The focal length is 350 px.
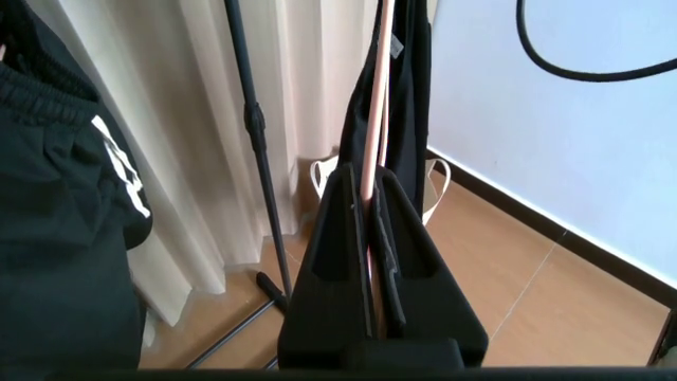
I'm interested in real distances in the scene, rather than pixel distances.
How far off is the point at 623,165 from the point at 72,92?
138.3 cm

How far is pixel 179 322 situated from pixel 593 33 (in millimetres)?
1524

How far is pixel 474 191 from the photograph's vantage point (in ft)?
5.179

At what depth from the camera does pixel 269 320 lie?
1.142 m

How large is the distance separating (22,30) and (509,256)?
146.9 centimetres

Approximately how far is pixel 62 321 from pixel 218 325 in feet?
2.936

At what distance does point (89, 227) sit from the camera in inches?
13.32

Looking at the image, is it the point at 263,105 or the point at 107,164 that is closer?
the point at 107,164

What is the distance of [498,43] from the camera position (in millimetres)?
1193

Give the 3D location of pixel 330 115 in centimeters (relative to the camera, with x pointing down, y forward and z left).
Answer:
(-24.8, 115.8, 1.7)

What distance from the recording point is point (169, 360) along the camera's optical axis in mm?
1047

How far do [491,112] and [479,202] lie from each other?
0.415m

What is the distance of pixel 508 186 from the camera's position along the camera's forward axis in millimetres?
1446

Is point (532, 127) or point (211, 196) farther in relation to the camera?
point (532, 127)

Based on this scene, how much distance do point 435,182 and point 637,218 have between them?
0.655 meters

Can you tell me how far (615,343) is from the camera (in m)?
1.125

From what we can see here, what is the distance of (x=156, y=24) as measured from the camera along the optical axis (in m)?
0.646

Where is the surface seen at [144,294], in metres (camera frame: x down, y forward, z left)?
(0.281, 0.931, 0.515)

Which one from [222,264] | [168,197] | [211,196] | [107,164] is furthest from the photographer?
[222,264]

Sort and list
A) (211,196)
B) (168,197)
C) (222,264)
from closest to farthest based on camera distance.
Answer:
(168,197) → (211,196) → (222,264)

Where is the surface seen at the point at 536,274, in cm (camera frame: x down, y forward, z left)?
(31.6, 129.5, -75.3)

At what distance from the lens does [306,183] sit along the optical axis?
1276 millimetres

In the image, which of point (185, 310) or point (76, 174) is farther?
point (185, 310)
